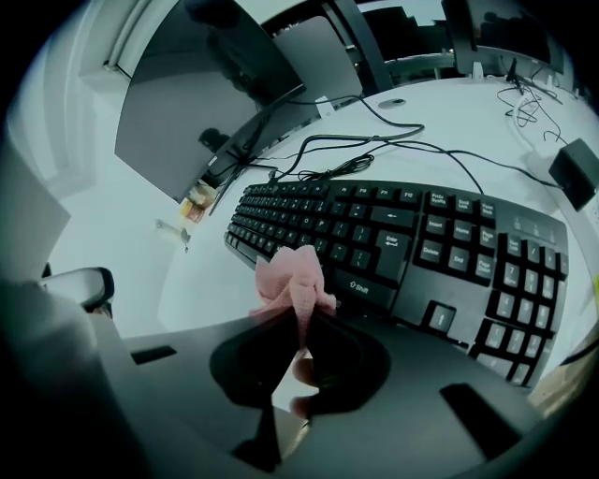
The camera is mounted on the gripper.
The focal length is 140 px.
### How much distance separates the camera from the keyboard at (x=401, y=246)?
8.6 cm

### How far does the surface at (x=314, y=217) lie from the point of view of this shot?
14.2 cm

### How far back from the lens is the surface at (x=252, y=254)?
18.6 cm

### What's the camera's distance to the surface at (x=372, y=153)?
18.0 cm

